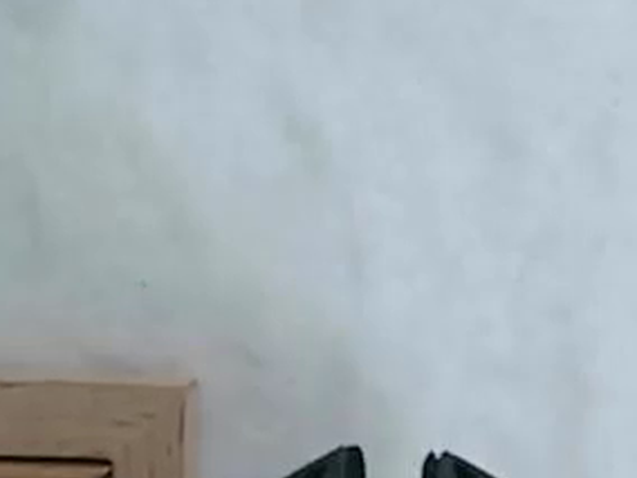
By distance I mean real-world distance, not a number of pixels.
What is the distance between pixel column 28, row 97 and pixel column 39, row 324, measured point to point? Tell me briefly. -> Straight line: 3.2 centimetres.
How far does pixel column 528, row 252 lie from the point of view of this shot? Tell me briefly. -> About 14.0 centimetres from the camera.
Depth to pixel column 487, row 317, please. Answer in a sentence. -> Pixel column 487, row 317 sits about 14.1 centimetres away.
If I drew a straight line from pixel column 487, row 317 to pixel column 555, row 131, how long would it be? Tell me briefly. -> Roughly 2.8 centimetres.
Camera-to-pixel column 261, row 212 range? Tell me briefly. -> Roughly 14.4 centimetres from the viewpoint.
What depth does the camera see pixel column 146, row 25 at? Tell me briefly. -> Roughly 14.7 centimetres from the viewpoint.
